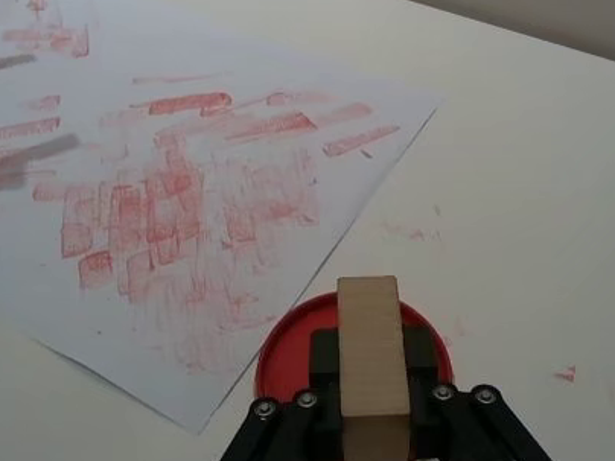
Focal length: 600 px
Query: Of the two, the light tan wooden stamp located at (372, 364) and the spot at pixel (480, 277), which one is farther back? Answer in a sentence.
Result: The more distant is the spot at pixel (480, 277).
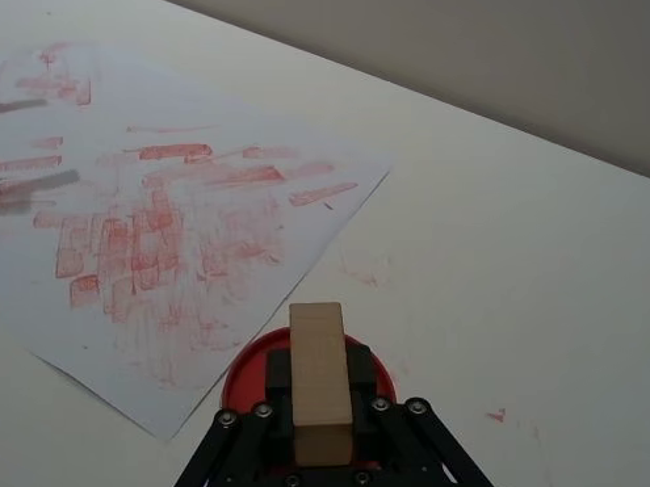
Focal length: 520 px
Query: Of the two, the wooden block located at (318, 380) and the spot at pixel (17, 251), which one is farther back? Answer in a sentence.
Result: The more distant is the spot at pixel (17, 251).
